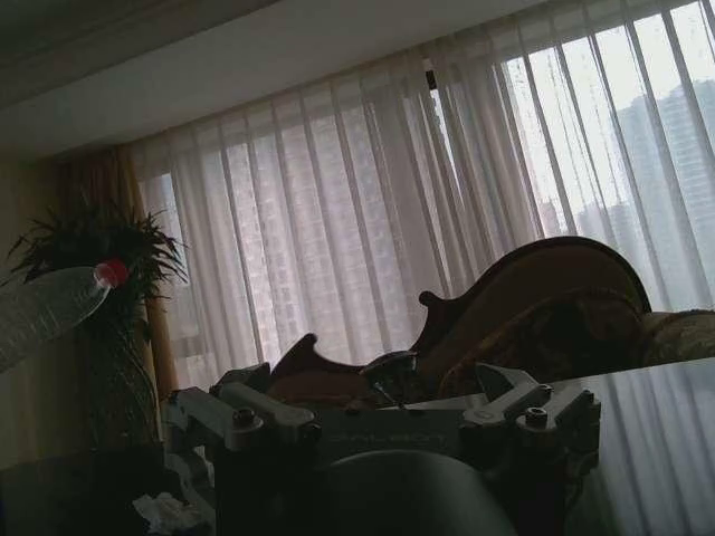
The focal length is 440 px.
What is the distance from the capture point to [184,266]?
2.81m

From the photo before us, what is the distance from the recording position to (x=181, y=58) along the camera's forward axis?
1.98 m

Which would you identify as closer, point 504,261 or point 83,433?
point 504,261

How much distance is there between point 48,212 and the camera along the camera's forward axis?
2734mm

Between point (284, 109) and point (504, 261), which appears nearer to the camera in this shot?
point (504, 261)

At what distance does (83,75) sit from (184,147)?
90.1 cm

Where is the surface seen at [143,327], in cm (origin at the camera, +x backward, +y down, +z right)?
(-220.6, 29.4, -106.4)

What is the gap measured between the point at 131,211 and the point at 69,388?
3.763 ft

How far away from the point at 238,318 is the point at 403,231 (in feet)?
3.73

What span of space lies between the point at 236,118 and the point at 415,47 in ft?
3.83

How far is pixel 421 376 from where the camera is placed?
5.431 ft

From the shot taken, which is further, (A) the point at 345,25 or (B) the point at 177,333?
(B) the point at 177,333

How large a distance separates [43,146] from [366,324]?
2141 mm

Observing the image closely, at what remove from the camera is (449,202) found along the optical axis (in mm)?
2423

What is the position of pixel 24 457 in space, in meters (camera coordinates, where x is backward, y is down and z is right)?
(-2.300, 0.999, -1.751)

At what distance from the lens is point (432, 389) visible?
1610 mm

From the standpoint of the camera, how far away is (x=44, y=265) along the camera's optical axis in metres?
1.97

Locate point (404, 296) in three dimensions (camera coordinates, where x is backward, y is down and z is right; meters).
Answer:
(-2.446, 0.149, 0.288)

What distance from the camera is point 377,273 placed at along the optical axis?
8.164ft

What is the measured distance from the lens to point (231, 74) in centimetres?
221.0

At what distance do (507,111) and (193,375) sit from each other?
8.035 feet
